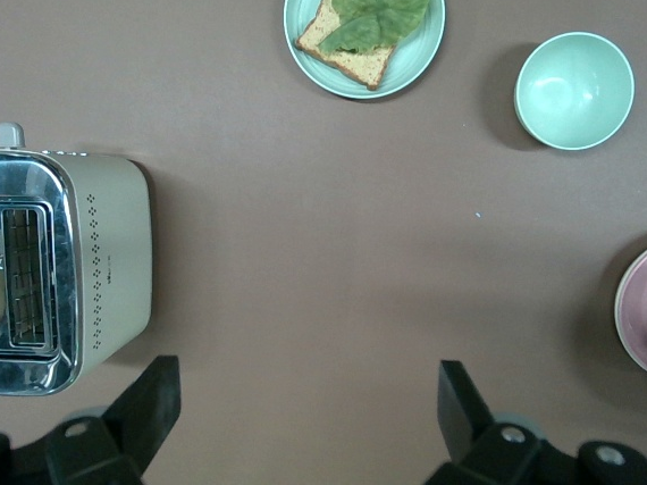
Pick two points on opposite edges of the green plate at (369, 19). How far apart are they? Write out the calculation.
Physical span: about 19.9 cm
Edges: (284, 19), (444, 19)
Span in pixels = 444 - 284 = 160 px
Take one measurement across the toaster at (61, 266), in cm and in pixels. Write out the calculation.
Physical span: about 24.6 cm
Edges: (61, 151), (61, 389)
Span in pixels = 389 - 151 = 238 px
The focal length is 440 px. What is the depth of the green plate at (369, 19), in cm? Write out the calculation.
Distance = focal length * physical span / span in pixels = 440 * 19.9 / 160 = 54.7 cm
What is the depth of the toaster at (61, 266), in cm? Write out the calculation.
Distance = focal length * physical span / span in pixels = 440 * 24.6 / 238 = 45.5 cm
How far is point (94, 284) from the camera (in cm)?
46.3
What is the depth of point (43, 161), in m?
0.426
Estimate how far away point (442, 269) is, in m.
0.588
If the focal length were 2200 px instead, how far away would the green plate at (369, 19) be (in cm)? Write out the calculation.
Distance = focal length * physical span / span in pixels = 2200 * 19.9 / 160 = 273.6 cm
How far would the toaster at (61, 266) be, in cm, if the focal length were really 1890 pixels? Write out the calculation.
Distance = focal length * physical span / span in pixels = 1890 * 24.6 / 238 = 195.4 cm
